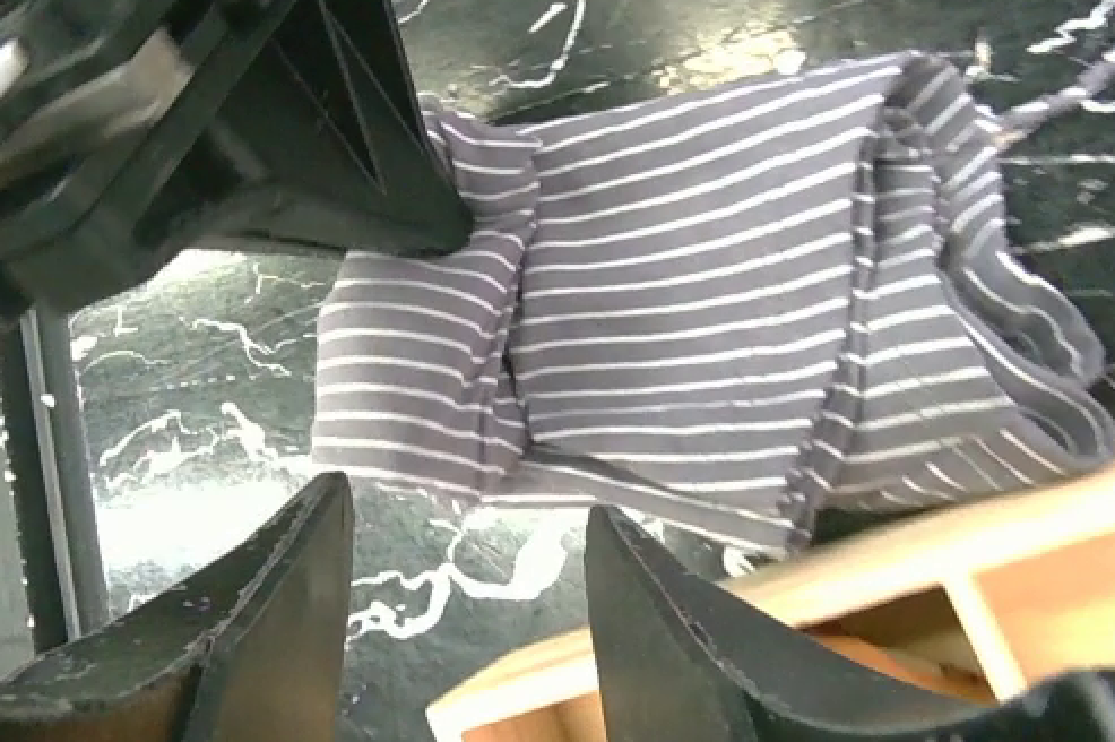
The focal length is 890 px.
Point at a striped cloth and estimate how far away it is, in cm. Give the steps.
Position in the image: (740, 308)
Endpoints: (320, 365), (1041, 281)
Span in the image = √((1041 − 320)² + (365 − 281)²) = 726 px
Actual span ≈ 15.5 cm
Depth = focal length × actual span ÷ span in the image = 890 × 15.5 ÷ 726 = 19.0 cm
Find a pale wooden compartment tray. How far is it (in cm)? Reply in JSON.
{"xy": [1027, 587], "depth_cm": 18.3}
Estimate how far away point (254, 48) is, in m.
0.138
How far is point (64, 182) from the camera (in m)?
0.109
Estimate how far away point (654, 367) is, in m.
0.213
